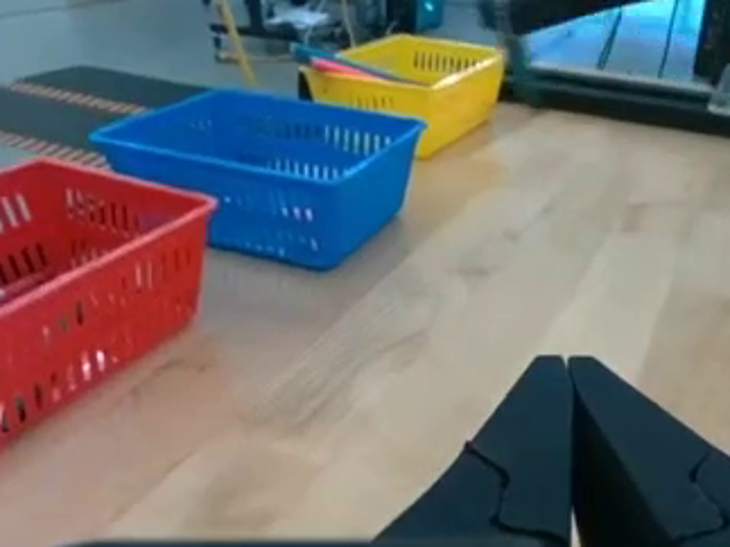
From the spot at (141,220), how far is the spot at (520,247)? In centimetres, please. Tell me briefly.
Roughly 19.8 cm in a straight line.

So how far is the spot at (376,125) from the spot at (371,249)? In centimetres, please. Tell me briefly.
Estimated: 8.3 cm.

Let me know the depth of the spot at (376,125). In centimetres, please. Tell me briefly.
I'd estimate 45.0 cm.

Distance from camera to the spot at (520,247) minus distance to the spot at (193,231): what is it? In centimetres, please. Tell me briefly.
Estimated 8.4 cm.

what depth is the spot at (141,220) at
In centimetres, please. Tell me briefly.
36.1 cm.

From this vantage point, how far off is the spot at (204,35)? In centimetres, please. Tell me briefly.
Roughly 464.1 cm from the viewpoint.

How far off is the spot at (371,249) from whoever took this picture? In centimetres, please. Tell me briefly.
Close to 41.7 cm.

